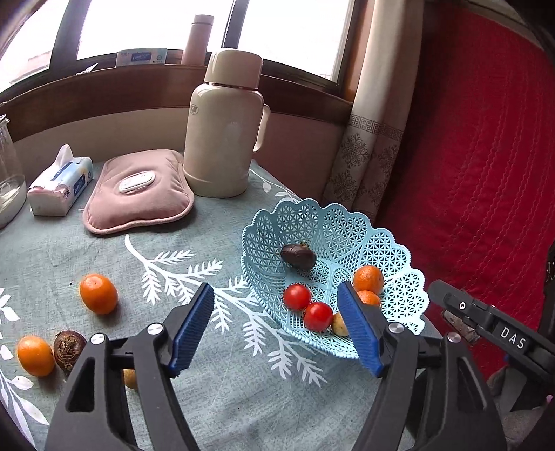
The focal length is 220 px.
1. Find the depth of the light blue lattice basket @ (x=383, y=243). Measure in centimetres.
27.6 centimetres
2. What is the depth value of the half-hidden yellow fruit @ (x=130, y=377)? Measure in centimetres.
9.9 centimetres
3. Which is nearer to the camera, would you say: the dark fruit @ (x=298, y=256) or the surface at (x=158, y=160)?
the dark fruit @ (x=298, y=256)
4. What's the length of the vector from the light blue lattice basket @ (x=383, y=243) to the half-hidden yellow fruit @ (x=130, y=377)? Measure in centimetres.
32.2 centimetres
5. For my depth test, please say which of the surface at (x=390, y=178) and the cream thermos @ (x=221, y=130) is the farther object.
the surface at (x=390, y=178)
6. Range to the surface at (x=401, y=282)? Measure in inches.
9.2 inches
